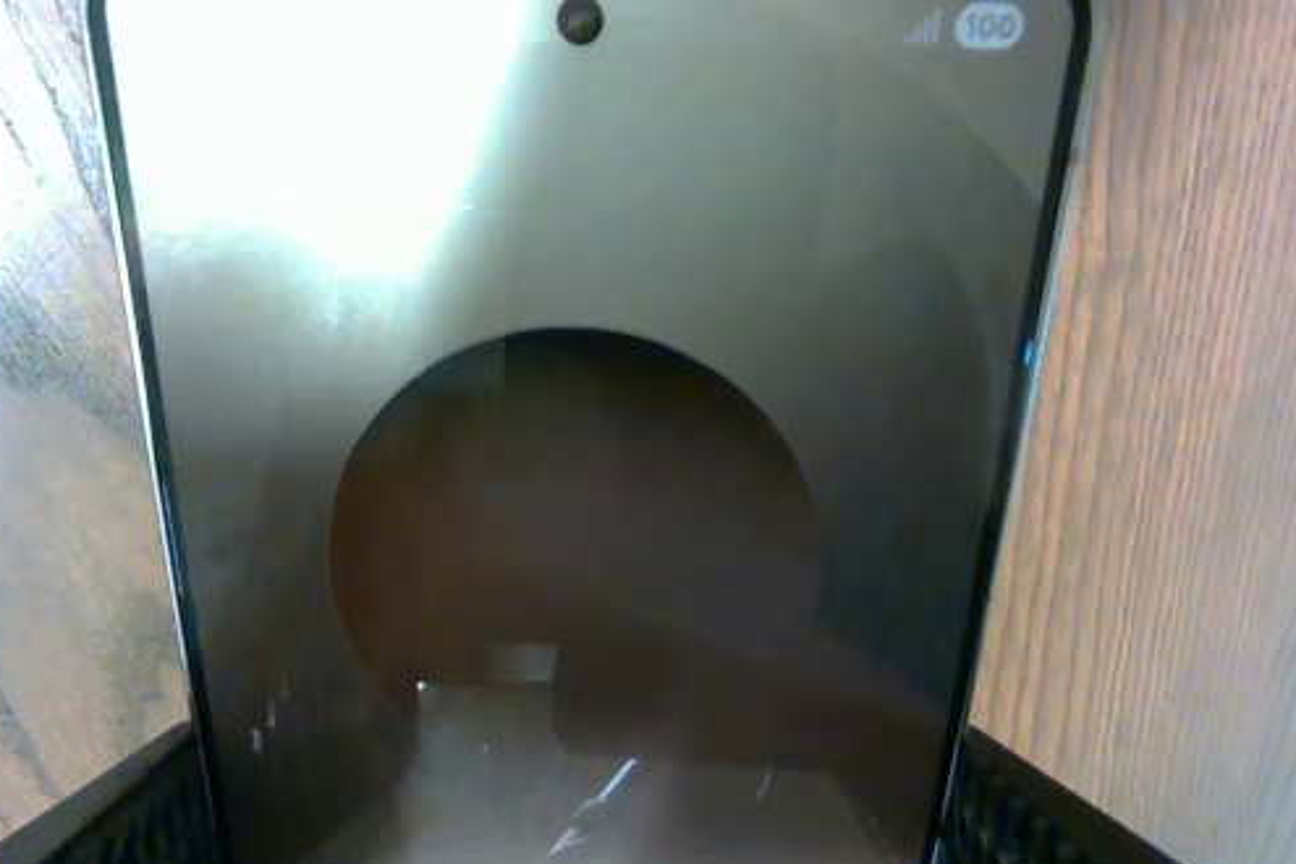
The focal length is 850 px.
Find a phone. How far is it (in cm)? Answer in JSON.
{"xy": [585, 260], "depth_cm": 7.1}
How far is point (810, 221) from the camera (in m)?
0.071
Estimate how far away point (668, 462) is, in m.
0.077
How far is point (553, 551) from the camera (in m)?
0.079
